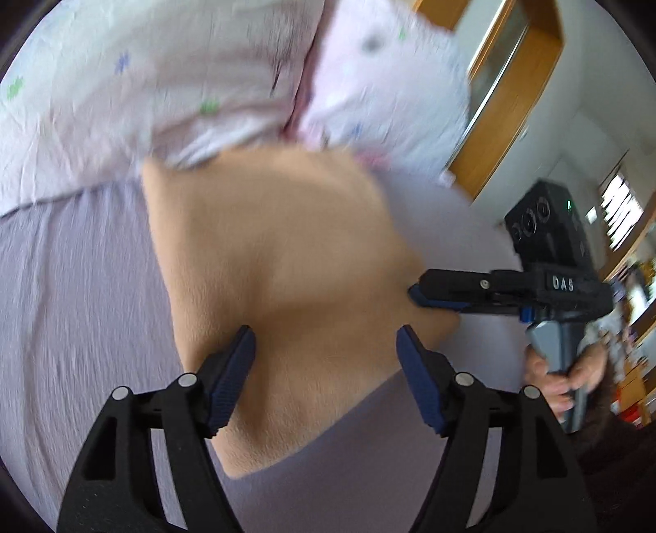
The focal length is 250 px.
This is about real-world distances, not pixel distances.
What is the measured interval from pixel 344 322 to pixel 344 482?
0.108 metres

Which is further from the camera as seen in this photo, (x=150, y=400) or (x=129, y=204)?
(x=129, y=204)

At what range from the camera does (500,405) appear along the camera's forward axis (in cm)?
5.9

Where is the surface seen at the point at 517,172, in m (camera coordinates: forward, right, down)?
(1.440, 1.493, -0.761)

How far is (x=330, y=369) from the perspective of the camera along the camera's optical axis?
5.32 inches

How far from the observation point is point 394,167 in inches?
20.37

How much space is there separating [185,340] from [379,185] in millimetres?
401

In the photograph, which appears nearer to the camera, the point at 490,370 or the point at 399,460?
the point at 399,460

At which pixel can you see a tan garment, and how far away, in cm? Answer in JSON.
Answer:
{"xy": [266, 262], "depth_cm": 15.2}

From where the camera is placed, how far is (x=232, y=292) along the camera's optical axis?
129 mm

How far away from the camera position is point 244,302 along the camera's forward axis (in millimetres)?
132

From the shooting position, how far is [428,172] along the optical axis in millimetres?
572

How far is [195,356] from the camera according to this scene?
10.2 centimetres

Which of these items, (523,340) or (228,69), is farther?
(523,340)

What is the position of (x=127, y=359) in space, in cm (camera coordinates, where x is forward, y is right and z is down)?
(11.6, -12.7, 5.7)

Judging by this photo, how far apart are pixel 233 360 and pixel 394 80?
447 mm

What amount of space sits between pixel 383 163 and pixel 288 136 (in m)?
0.232

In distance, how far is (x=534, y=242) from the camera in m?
0.161

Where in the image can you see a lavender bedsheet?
(77,311)
